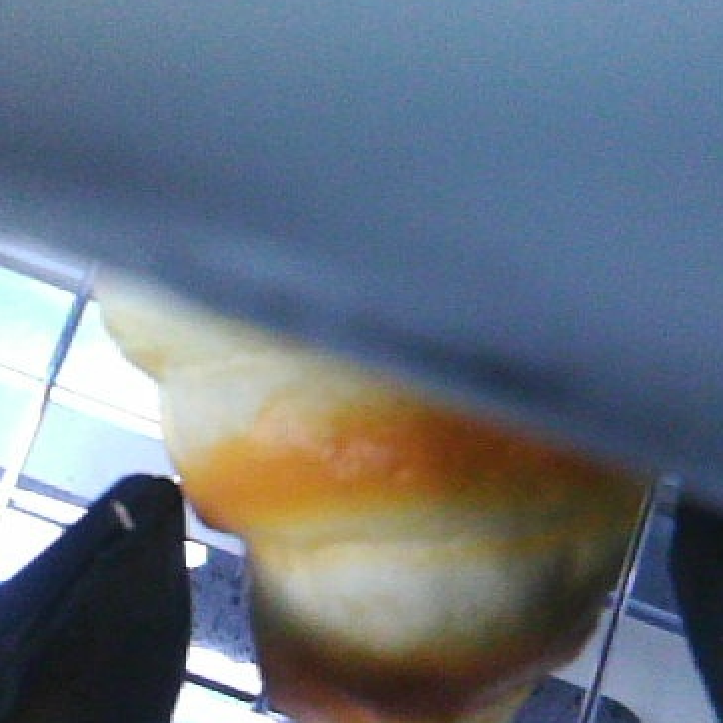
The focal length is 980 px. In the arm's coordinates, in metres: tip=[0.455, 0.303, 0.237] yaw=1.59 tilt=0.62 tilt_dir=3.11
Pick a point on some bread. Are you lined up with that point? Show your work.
Bread: pixel (438, 548)
Where the gripper would land if it went straight down: (432, 540)
Error right in the image: about -0.001 m
Error up in the image: about 0.000 m
Image right, in the arm's axes = (cos(yaw), sin(yaw)) = (cos(1.59), sin(1.59)) = (-0.019, 1.000)
Image up, in the arm's axes = (-sin(yaw), cos(yaw)) = (-1.000, -0.019)
Move = error right * image right + error up * image up = -0.001 * (-0.019, 1.000) + 0.000 * (-1.000, -0.019) = (0.000, -0.001) m
Target = tip + move = (0.455, 0.303) + (0.000, -0.001) = (0.455, 0.302) m
Length of the move = sqrt(0.000^2 + (-0.001)^2) = 0.001 m
Lined up (within 0.02 m)? 0.001 < 0.02, so yes
